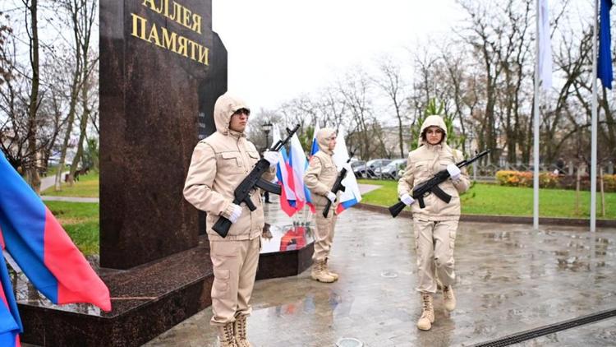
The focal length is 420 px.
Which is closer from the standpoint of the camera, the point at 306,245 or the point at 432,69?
the point at 306,245

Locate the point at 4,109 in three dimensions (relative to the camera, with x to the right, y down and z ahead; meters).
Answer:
(-6.34, -1.33, 8.85)

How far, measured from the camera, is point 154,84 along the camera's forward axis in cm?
572

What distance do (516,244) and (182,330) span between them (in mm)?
7120

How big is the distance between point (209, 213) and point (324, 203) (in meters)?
2.72

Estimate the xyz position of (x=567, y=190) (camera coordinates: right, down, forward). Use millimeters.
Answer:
(13394, 868, 21844)

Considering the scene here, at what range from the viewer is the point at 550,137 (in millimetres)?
32750

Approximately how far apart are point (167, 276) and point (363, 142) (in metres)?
48.1

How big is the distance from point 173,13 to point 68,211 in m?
10.4

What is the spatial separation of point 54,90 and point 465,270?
14.8m

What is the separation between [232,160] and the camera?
354 cm

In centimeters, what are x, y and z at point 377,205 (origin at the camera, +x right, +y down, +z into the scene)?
(254, 119, 1552)

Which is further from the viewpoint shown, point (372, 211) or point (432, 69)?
point (432, 69)

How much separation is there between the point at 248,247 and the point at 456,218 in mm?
2237

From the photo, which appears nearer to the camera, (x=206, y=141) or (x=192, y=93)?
(x=206, y=141)

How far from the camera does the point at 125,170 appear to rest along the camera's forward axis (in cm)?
537

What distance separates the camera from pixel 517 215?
1227 centimetres

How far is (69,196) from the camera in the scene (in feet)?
69.2

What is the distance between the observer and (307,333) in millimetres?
4168

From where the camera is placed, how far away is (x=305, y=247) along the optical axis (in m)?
6.66

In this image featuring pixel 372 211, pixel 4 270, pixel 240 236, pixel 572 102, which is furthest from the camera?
pixel 572 102

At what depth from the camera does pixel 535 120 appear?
10453 millimetres

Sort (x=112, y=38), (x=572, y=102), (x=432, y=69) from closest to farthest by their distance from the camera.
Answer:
(x=112, y=38) < (x=572, y=102) < (x=432, y=69)
